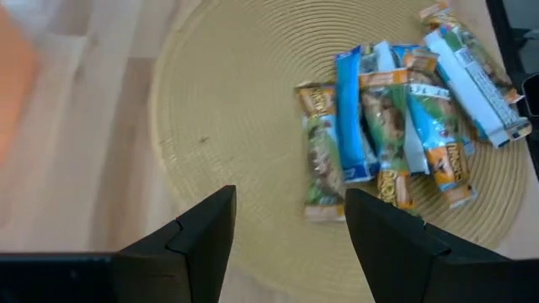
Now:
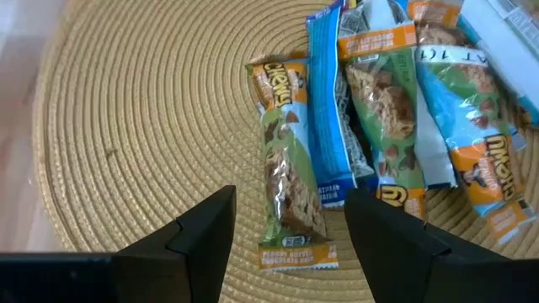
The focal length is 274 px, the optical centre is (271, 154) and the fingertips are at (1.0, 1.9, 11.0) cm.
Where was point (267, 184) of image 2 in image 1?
[310, 164]
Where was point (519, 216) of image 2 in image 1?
[465, 194]
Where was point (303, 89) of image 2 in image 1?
[334, 106]
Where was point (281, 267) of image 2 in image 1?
[317, 218]
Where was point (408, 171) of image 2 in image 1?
[399, 160]
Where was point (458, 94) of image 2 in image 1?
[431, 116]
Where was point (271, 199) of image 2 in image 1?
[313, 173]
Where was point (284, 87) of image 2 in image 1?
[322, 104]
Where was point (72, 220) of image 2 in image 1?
[180, 181]
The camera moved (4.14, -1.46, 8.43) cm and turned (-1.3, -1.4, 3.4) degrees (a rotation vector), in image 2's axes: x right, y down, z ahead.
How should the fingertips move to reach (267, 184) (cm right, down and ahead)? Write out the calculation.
Match in image 1: (310, 164)
Lens distortion: small
Without the rotation = (310, 164) rotated by (1.3, 1.4, -3.4) degrees = (317, 155)
Shift in x = 317 - 267 = 50 px
Pixels from centre = 317 - 271 = 46 px
Depth = (focal length * move right - pixels from centre * move ahead) / shift = (274 * 4.14 - 46 * 8.43) / 50 = (1134.36 - 387.78) / 50 = 746.58 / 50 = 14.9 cm
Right of the camera = (x - centre x) * depth / focal length = (267 - 271) * 14.9 / 274 = -0.2 cm
Down from the camera = (y - centre y) * depth / focal length = (184 - 154) * 14.9 / 274 = 1.6 cm
From the fingertips = (right, down, depth) - fingertips = (-0.2, 1.6, 14.9) - (1.0, 1.9, 11.0) = (-1.2, -0.3, 3.9) cm
Between the fingers? no
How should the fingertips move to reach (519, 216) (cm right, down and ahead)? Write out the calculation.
Match in image 1: (465, 194)
Lens distortion: small
Without the rotation = (465, 194) rotated by (1.3, 1.4, -3.4) degrees = (477, 176)
Shift in x = 477 - 519 = -42 px
Pixels from centre = 477 - 271 = 206 px
Depth = (focal length * move right - pixels from centre * move ahead) / shift = (274 * 4.14 - 206 * 8.43) / (-42) = (1134.36 - 1736.58) / (-42) = -602.22 / (-42) = 14.3 cm
Right of the camera: about 13.1 cm
Down from the camera: about 3.4 cm
From the fingertips = (right, down, depth) - fingertips = (13.1, 3.4, 14.3) - (1.0, 1.9, 11.0) = (12.1, 1.5, 3.3) cm
Between the fingers? no
